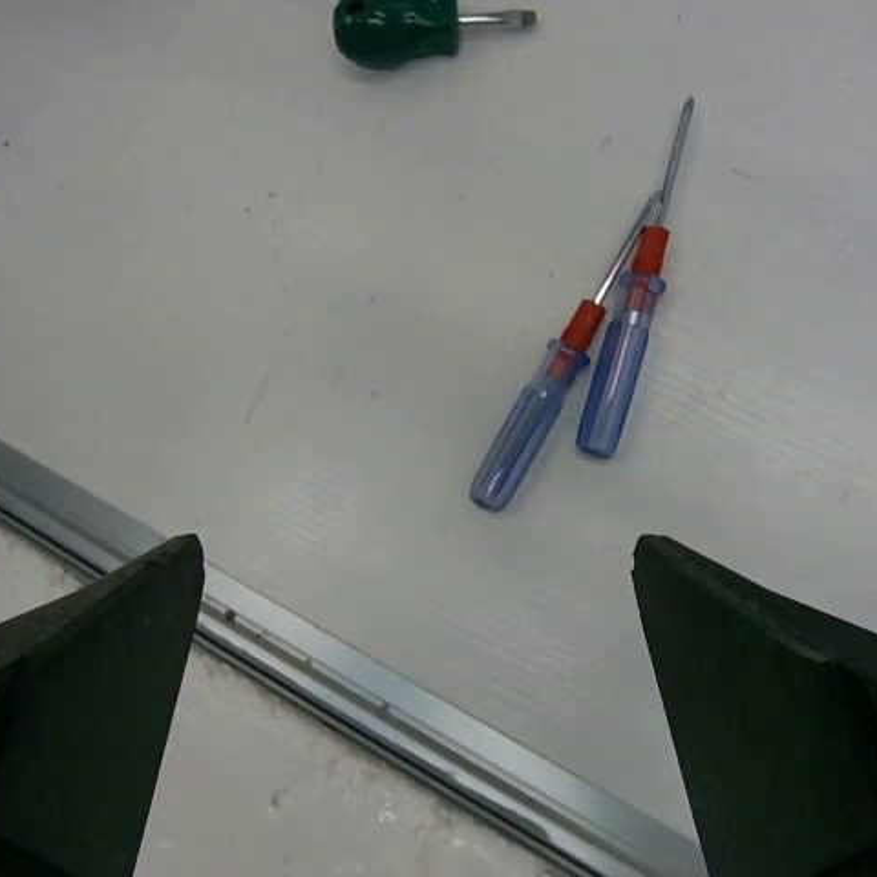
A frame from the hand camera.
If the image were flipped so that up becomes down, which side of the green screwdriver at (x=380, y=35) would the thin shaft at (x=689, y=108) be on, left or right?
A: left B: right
B: right
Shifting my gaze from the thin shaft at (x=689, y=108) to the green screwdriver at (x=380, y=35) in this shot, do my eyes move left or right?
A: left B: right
A: left
